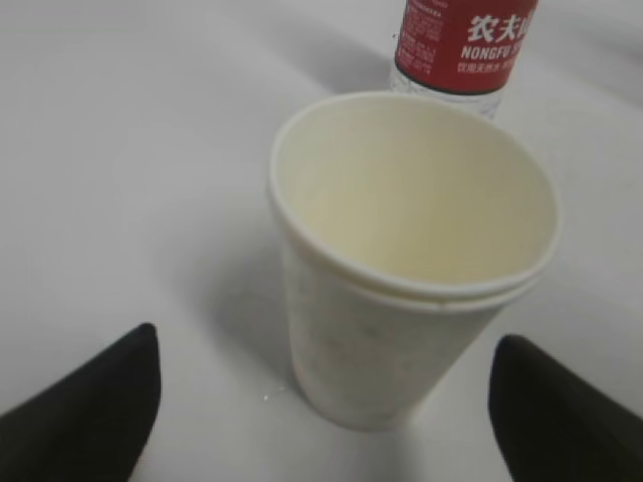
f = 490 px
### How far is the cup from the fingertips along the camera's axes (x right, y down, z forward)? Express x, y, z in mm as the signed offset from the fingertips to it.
(15, -15, -15)

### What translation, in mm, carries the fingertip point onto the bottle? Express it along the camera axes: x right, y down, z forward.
(65, -120, 123)

